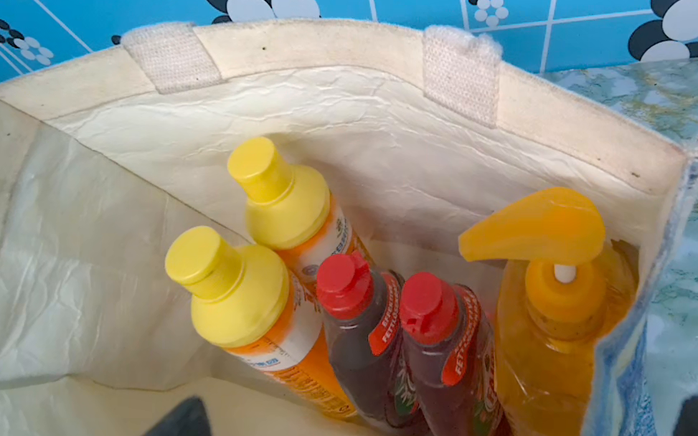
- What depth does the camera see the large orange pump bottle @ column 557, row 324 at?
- Approximately 206 millimeters.
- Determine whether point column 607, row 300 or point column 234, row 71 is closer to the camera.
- Should be point column 607, row 300.
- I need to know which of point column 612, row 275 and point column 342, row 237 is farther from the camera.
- Point column 342, row 237 is farther.
